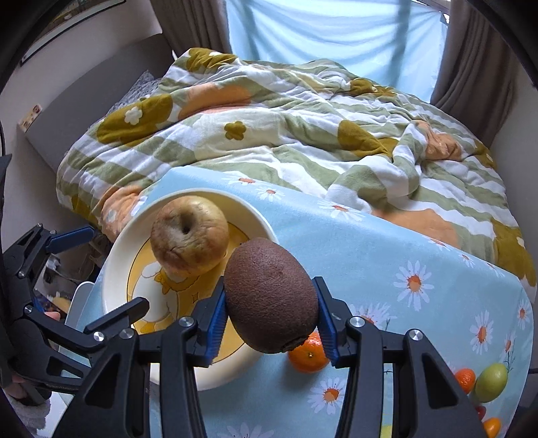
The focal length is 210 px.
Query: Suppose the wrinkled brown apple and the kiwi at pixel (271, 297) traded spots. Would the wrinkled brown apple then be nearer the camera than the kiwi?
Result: yes
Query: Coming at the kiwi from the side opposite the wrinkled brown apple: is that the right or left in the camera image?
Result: right
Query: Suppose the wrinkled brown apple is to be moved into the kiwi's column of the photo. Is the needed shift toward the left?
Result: no
